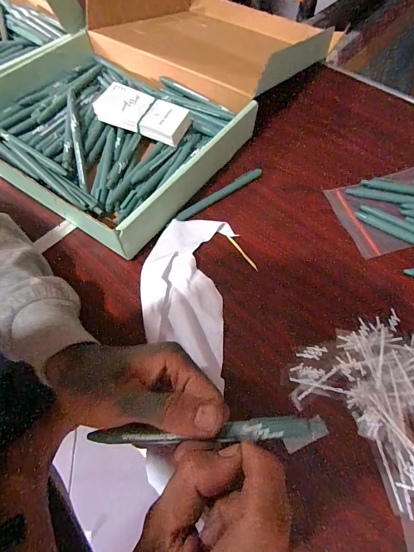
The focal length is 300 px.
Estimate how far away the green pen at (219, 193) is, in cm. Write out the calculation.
Edges: (176, 220), (261, 170)
Real size across the line of sight: about 12.1 cm
Size in pixels = sqrt((261 - 176)^2 + (220 - 170)^2) = 99 px
Depth = focal length * real size / size in pixels = 300 * 12.1 / 99 = 36.7 cm
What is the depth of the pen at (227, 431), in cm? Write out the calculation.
Edges: (86, 438), (325, 425)
Real size across the line of sight: about 14.4 cm
Size in pixels = sqrt((325 - 86)^2 + (438 - 425)^2) = 239 px
Depth = focal length * real size / size in pixels = 300 * 14.4 / 239 = 18.1 cm
